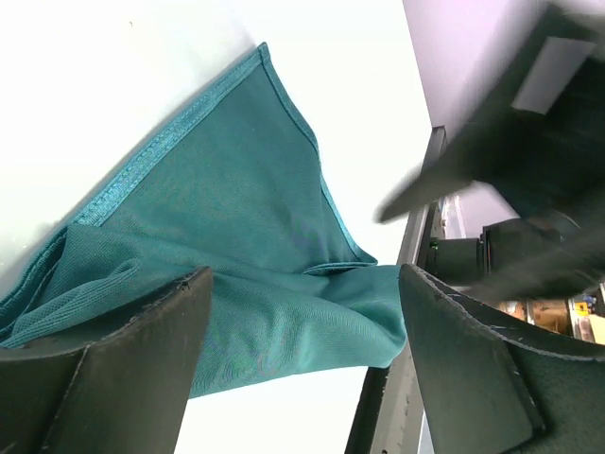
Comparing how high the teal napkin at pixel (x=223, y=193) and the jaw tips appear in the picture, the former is higher.
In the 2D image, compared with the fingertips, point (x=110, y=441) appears lower.
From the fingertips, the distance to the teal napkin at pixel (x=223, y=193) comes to 6 cm.
